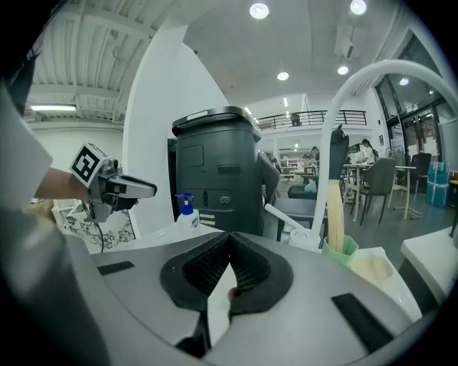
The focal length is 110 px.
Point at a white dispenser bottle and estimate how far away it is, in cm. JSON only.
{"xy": [189, 220], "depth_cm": 26.9}
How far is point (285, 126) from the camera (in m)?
4.833
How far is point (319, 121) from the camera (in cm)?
383.5
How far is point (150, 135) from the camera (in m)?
0.519
